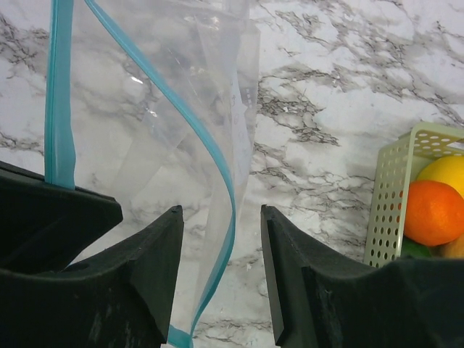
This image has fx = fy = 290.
Input: Should someone behind the camera, looking the same way, grab the lemon with their right or left hand if they want to reach across their body?
Output: left
Input: From the wrist camera's view, if the gripper slides right, is it moving toward or away from the lemon?
Output: toward
Input: If an object sitting exactly at the photo's centre swapped places with the perforated basket at (x=431, y=141), which way would that object move, right or left?
Output: right
Input: Sliding the perforated basket at (x=431, y=141) straight sideways out of the frame, which way is the longer trip, left or right?
Output: left
